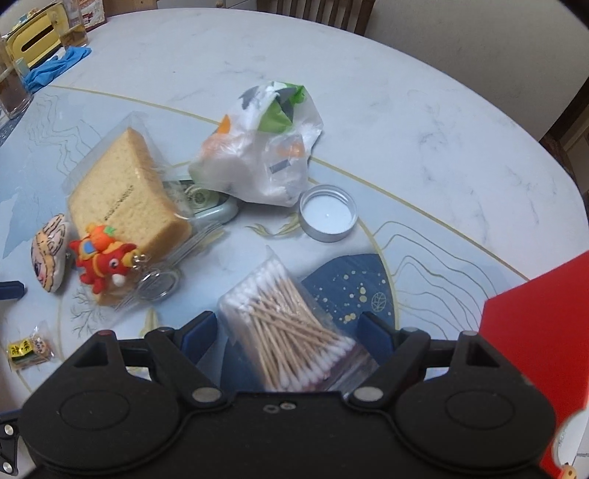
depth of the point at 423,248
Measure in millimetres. 189 millimetres
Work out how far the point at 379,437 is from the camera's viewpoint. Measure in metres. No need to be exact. 0.04 metres
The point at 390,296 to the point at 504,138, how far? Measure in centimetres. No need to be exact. 30 centimetres
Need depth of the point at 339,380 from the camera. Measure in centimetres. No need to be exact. 14 centimetres
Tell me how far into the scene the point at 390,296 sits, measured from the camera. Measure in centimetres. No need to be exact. 17 centimetres
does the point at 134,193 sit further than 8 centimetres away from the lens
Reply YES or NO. YES
